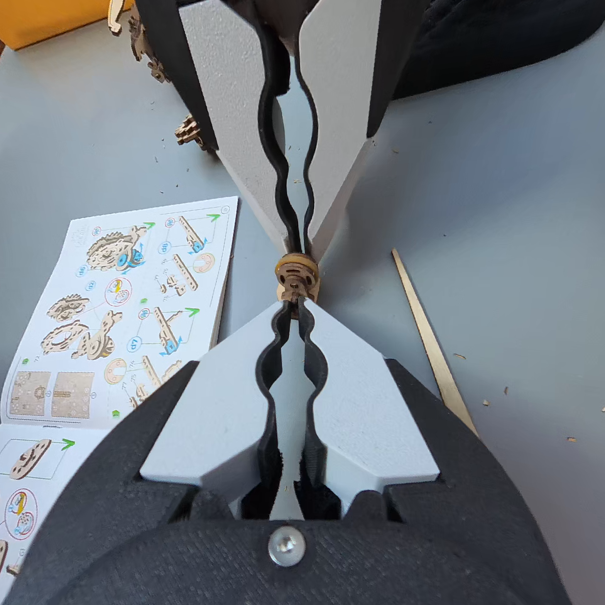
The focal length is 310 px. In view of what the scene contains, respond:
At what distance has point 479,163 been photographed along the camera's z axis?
0.608ft

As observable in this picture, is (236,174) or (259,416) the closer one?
(259,416)

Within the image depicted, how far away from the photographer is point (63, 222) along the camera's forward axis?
25.1 cm

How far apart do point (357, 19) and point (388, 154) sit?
105 mm

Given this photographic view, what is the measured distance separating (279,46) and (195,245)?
116mm

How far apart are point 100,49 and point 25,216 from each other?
0.21m

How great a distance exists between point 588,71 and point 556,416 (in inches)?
7.78

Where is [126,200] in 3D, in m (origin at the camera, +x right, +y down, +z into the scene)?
(-0.135, -0.076, 0.243)

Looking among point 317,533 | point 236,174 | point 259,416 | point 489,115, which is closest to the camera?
point 317,533

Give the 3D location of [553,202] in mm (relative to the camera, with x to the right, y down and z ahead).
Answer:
(127, -49, 165)

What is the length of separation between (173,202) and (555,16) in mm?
253

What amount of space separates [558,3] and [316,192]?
7.53 inches

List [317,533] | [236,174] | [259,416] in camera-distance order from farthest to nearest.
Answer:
[236,174] → [259,416] → [317,533]

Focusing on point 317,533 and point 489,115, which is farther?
point 489,115

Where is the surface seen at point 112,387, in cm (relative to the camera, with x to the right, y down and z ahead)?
(-10.9, 5.0, 17.1)

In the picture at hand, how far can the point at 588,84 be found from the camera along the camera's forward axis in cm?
19.0

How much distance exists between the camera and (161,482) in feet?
0.20

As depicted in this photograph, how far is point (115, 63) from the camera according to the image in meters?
0.33

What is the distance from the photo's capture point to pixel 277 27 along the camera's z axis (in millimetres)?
132

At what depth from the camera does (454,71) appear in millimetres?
207

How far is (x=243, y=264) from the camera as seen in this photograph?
19.5 cm

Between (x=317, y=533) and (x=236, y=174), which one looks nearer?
(x=317, y=533)

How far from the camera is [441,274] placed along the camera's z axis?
16.3 centimetres
